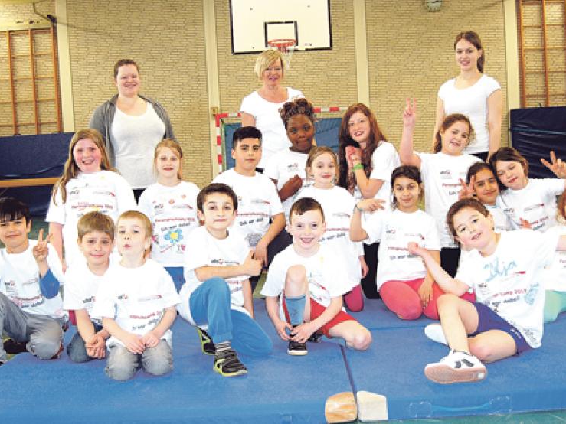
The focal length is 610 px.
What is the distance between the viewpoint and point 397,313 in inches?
153

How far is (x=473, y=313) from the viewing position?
3.12 meters

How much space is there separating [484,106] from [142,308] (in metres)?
2.88

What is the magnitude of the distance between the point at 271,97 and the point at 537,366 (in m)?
2.79

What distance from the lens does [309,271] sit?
11.2 ft

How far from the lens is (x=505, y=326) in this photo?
305cm

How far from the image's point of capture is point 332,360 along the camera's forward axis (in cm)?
310

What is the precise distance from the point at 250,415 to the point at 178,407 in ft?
1.01

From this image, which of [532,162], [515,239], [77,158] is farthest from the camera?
[532,162]

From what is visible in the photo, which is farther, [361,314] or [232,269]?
[361,314]

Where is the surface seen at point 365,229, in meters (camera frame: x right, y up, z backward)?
(0.56, -0.12, -4.19)

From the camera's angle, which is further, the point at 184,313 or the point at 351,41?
the point at 351,41

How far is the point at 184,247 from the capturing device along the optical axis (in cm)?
404

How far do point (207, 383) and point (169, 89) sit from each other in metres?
11.8

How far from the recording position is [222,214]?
3379 millimetres

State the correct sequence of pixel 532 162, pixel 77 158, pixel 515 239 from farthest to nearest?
pixel 532 162, pixel 77 158, pixel 515 239

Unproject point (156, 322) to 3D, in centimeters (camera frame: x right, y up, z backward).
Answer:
(-65, -57, -317)

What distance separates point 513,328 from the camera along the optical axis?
120 inches

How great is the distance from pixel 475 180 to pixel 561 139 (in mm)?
10139

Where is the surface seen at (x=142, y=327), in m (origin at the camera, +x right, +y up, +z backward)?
(-0.71, -0.59, -3.14)

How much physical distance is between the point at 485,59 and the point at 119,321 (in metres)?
12.2

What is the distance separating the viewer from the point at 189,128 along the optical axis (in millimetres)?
14016
